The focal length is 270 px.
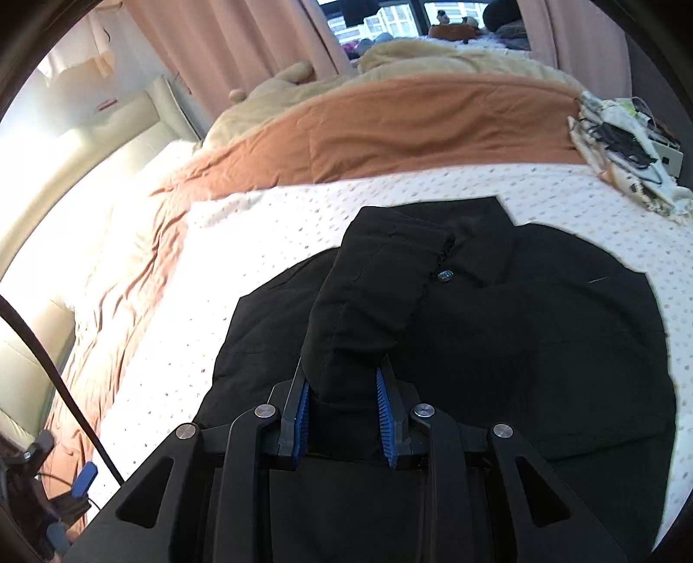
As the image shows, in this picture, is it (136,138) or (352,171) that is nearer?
(352,171)

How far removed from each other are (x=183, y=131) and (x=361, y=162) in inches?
52.35

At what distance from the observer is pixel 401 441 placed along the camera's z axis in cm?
7.0

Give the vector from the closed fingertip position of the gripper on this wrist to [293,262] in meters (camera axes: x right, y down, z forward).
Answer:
(-0.080, -0.086, 0.317)

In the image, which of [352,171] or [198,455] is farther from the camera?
[352,171]

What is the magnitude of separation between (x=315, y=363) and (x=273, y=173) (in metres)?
0.509

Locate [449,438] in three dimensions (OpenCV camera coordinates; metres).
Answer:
(0.031, 0.042, 0.065)

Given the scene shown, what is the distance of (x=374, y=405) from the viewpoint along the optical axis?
10.4 centimetres

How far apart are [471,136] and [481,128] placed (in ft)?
0.099

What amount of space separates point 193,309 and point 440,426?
0.472 m

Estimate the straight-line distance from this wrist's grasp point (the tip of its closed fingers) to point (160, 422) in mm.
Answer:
339

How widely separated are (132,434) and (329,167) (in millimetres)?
577

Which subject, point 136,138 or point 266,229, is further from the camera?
point 136,138

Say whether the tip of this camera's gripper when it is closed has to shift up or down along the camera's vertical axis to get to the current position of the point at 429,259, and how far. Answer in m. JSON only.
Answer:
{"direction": "up", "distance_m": 0.052}

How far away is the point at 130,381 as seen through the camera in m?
0.361

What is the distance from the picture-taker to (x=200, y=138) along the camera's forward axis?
3.969ft

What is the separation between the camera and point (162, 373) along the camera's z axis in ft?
1.167

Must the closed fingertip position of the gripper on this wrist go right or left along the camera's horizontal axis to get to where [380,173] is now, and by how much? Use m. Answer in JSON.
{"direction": "right", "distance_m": 0.070}

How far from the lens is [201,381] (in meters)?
0.329

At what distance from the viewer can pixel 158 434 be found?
276 millimetres

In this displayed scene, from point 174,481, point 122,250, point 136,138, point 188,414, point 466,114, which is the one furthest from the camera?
point 136,138

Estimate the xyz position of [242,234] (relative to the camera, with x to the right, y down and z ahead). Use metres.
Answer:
(-0.196, -0.115, 0.509)

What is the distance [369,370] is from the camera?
10.9cm

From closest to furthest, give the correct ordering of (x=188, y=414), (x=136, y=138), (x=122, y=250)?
(x=188, y=414) → (x=122, y=250) → (x=136, y=138)

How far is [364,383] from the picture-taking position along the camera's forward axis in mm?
107

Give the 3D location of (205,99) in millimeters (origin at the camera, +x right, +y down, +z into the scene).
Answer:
(-708, -1008, 1027)

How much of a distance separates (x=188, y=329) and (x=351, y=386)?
40.2 centimetres
